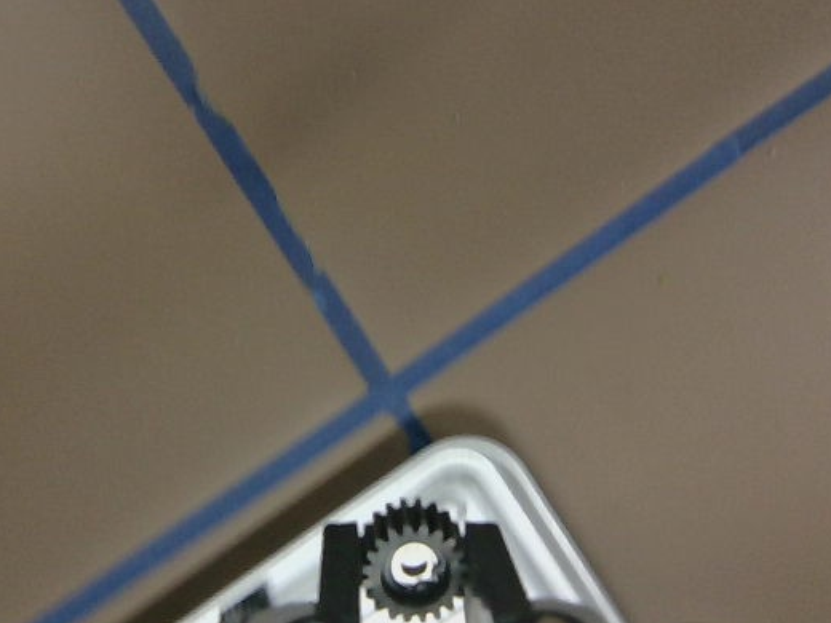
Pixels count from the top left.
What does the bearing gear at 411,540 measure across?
That'd be about 0.7 inches.
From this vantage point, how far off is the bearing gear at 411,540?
Close to 5.7 inches.
